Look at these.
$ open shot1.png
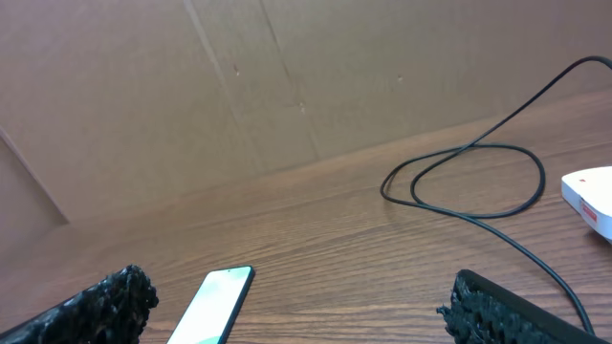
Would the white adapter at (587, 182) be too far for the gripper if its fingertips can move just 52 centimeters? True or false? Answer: false
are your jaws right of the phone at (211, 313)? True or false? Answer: true
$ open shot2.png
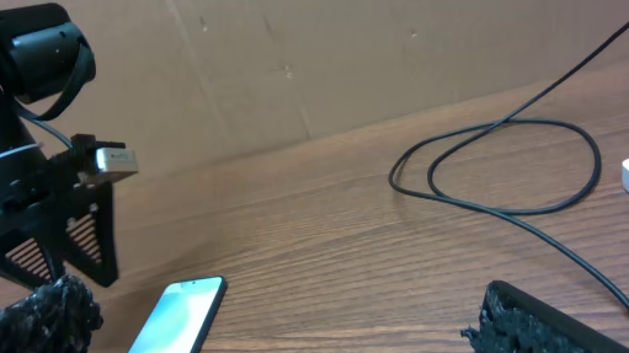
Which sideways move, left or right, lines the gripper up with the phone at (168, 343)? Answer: left
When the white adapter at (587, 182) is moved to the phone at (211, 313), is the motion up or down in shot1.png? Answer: down
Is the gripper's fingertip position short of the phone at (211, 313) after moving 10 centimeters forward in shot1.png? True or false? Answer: true
